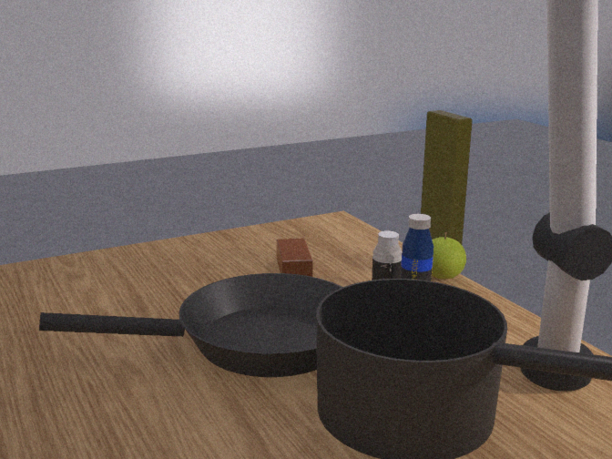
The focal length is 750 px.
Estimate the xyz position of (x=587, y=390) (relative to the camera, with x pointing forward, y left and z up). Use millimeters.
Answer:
(882, -328, -187)

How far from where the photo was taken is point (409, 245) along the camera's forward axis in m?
1.044

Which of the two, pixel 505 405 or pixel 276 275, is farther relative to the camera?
pixel 276 275

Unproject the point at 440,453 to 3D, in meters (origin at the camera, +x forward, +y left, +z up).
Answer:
(0.747, -0.133, -0.222)

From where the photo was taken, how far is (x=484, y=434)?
30.59 inches

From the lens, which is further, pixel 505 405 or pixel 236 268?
pixel 236 268

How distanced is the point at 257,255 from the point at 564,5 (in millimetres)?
684

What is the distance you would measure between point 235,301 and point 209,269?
17.0cm

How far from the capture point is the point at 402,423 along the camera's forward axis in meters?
0.733

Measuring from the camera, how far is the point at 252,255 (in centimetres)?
127.7

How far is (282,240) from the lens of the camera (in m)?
1.243

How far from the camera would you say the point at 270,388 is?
876mm

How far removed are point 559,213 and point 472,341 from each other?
175 millimetres

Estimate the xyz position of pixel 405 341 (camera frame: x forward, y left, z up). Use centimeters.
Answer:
(91.6, -12.1, -13.7)

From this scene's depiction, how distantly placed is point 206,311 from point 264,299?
0.094m

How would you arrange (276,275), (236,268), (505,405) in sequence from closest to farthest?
1. (505,405)
2. (276,275)
3. (236,268)

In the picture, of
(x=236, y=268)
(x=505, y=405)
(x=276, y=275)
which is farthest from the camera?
(x=236, y=268)

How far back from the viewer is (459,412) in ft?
2.414

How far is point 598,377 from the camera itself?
0.681 m

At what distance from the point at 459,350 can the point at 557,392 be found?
121 mm

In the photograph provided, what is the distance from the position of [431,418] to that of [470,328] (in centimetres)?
16.8

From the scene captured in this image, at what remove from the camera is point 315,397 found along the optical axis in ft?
2.819
